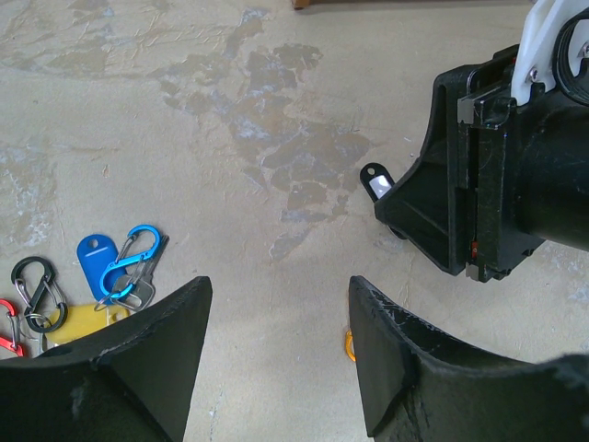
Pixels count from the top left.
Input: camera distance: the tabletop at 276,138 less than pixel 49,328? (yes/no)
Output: No
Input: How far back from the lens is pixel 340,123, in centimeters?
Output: 27.5 cm
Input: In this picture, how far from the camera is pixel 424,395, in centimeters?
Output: 6.2 cm
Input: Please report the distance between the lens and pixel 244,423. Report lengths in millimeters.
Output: 226 mm
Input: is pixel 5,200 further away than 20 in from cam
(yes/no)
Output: No
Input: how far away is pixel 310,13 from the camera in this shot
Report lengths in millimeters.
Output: 292 mm
